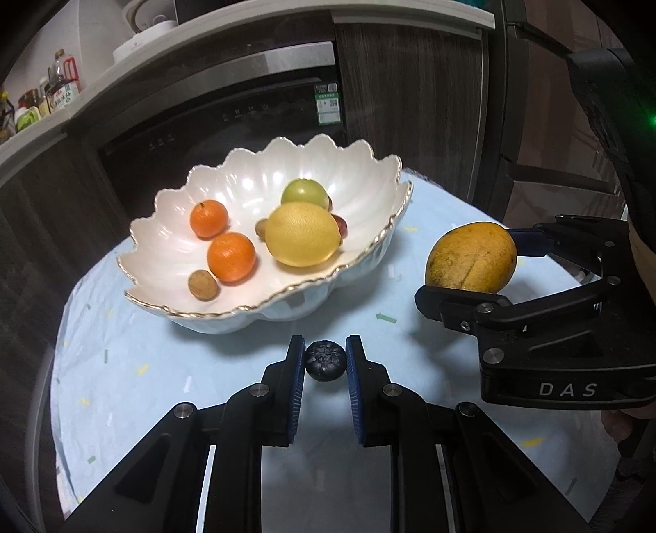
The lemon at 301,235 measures 0.061 meters across.
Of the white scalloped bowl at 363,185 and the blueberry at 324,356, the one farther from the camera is the white scalloped bowl.
